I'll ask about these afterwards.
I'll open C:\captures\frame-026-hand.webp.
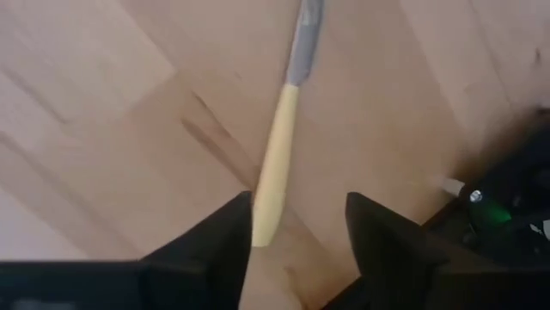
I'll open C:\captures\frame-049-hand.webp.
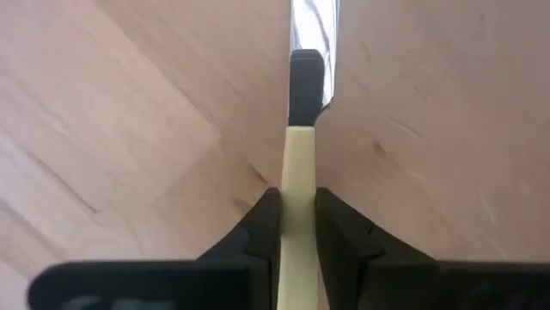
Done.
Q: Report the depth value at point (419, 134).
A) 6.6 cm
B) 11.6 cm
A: B
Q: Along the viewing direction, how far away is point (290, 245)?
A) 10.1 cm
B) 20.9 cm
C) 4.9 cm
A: A
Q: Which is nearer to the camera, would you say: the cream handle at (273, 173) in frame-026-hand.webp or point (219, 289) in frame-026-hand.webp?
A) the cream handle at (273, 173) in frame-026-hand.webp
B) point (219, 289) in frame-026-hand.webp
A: B
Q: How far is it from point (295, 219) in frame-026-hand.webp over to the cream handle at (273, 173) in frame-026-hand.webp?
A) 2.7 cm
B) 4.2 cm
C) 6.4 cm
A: B
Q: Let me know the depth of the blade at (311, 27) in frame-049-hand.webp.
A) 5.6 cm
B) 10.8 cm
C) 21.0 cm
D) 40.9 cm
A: B
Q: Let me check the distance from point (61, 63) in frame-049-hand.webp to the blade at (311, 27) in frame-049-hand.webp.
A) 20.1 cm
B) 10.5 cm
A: B
